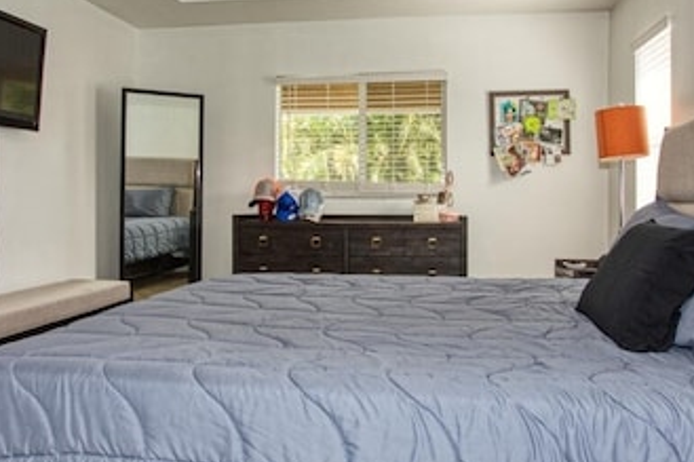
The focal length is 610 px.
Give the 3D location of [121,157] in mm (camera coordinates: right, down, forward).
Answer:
(-1745, -578, 4643)

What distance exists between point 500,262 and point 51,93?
3.47 m

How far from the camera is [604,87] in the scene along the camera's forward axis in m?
4.51

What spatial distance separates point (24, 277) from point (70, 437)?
2890mm

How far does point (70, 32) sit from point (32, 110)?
0.83 metres

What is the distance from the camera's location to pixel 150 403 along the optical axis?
4.28ft

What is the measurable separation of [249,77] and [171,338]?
3.68m

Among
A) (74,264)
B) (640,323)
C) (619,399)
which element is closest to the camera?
(619,399)

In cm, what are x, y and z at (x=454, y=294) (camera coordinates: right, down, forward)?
(42, 24, 237)

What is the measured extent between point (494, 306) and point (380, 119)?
2.95 m

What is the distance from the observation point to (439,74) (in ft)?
15.4

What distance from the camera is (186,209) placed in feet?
16.2

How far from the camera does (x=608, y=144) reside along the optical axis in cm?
343

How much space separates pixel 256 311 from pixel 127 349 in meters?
0.60

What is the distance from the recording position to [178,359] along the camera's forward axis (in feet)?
4.59

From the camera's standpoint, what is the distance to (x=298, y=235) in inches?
174

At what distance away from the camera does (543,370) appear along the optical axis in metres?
1.33

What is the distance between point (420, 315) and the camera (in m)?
1.98

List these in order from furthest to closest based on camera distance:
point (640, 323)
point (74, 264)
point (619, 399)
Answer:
point (74, 264) > point (640, 323) > point (619, 399)

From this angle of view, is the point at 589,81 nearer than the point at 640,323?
No

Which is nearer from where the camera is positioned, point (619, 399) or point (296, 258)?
point (619, 399)

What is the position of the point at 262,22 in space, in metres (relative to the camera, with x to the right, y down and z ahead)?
(-0.69, -1.70, 4.83)

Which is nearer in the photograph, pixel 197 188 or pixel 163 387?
pixel 163 387
